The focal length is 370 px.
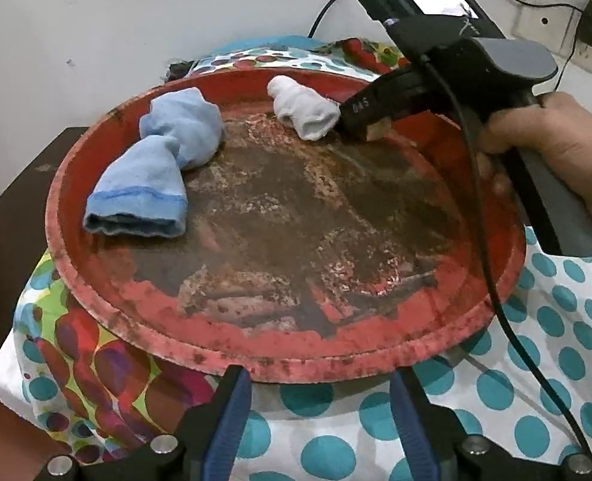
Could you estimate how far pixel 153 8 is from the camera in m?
0.464

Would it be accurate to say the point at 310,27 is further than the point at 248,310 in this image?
Yes

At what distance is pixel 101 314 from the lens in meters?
0.137

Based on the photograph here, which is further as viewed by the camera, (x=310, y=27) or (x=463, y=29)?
(x=310, y=27)

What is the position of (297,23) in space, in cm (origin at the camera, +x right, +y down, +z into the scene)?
(-0.3, -31.6, 46.5)

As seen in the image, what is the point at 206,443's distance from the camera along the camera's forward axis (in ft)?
0.242

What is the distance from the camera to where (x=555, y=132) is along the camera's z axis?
0.465ft

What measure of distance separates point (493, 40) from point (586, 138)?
0.220ft

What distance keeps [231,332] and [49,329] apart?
11.0 centimetres

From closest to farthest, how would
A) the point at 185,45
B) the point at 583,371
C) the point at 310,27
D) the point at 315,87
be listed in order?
the point at 583,371
the point at 315,87
the point at 310,27
the point at 185,45

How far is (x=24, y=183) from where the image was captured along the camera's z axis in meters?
0.498

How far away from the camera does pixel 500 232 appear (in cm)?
21.2

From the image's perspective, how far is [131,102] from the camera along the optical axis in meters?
0.279

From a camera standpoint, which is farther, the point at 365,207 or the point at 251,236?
the point at 365,207

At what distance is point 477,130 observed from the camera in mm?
183

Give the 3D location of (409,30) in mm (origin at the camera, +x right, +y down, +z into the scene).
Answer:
(61, -120, 174)

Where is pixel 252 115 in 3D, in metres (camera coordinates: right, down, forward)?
(-0.043, -0.123, 0.344)

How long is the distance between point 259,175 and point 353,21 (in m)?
0.338

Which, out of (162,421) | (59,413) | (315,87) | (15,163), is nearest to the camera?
(162,421)

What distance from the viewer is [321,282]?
8.04 inches

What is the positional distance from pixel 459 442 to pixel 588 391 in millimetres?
173

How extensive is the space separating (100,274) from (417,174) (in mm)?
251

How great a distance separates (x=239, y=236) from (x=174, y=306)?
0.204 feet
